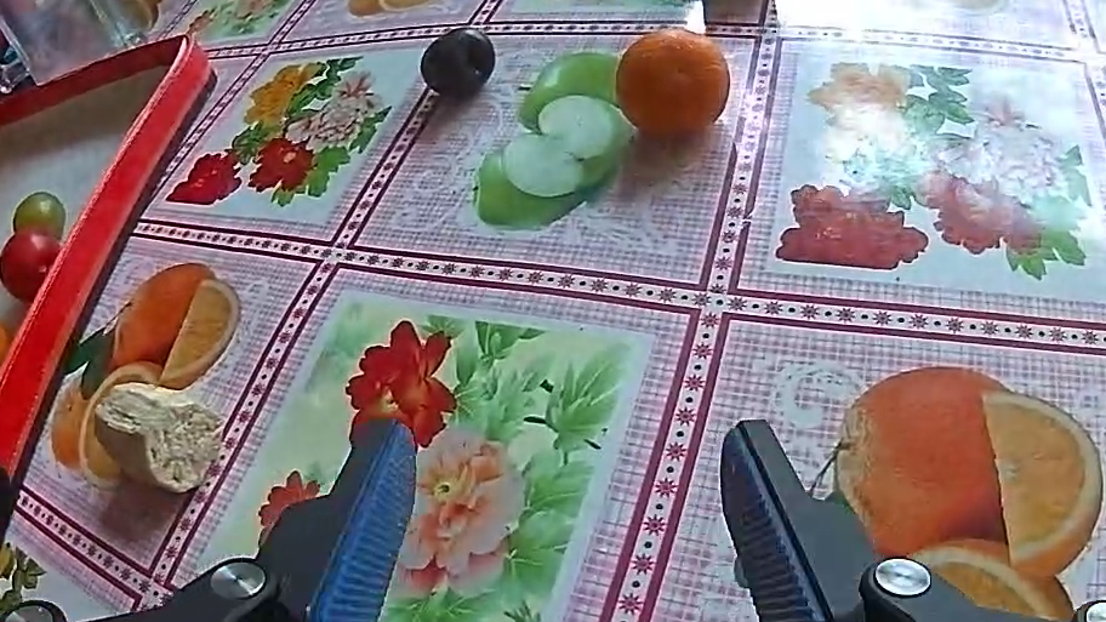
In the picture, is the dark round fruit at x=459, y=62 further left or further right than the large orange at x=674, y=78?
Left

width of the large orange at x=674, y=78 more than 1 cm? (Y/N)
Y

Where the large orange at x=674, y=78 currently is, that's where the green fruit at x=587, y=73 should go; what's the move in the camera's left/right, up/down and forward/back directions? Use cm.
2.4 cm to the right / 1.3 cm down / 5.3 cm back

